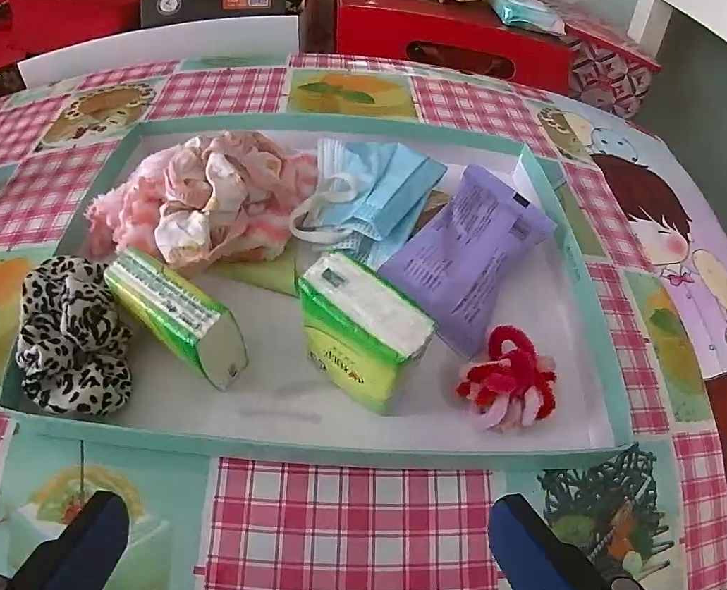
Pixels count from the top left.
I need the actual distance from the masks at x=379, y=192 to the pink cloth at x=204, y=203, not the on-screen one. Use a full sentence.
The masks at x=379, y=192 and the pink cloth at x=204, y=203 are 0.087m apart.
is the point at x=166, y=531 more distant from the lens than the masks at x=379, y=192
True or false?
false
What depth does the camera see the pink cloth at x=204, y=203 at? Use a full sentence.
Judging by eye, the pink cloth at x=204, y=203 is 0.195m from the camera.
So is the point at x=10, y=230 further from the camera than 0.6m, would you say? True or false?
false
